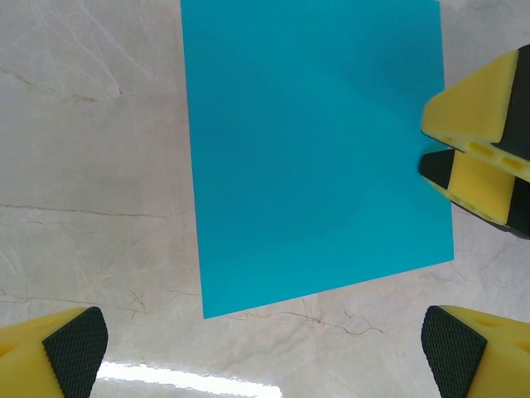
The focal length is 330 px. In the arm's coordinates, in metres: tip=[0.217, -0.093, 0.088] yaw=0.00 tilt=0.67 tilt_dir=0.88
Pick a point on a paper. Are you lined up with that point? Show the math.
Paper: pixel (308, 91)
Going straight down, the gripper lands at: (193, 278)
Error right in the image ≈ 0.065 m
Error up in the image ≈ 0.101 m
Image right, in the arm's axes = (cos(yaw), sin(yaw)) = (cos(0.00), sin(0.00)) = (1.000, 0.000)
Image up, in the arm's axes = (-sin(yaw), cos(yaw)) = (0.000, 1.000)
Move = error right × image right + error up × image up = 0.065 × (1.000, 0.000) + 0.101 × (0.000, 1.000) = (0.065, 0.101) m
New position = tip + move = (0.217, -0.093) + (0.065, 0.101) = (0.282, 0.008) m
Distance to move = √(0.065² + 0.101²) = 0.120 m
Lined up (within 0.02 m)? 0.120 ≥ 0.02, so no
